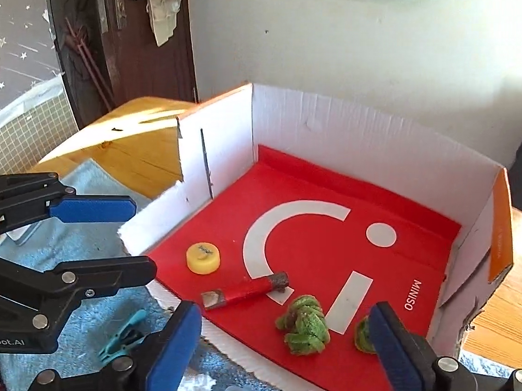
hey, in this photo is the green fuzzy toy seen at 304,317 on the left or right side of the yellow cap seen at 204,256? right
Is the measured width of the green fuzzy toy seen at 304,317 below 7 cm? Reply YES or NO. YES
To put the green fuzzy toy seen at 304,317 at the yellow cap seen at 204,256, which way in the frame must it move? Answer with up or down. up
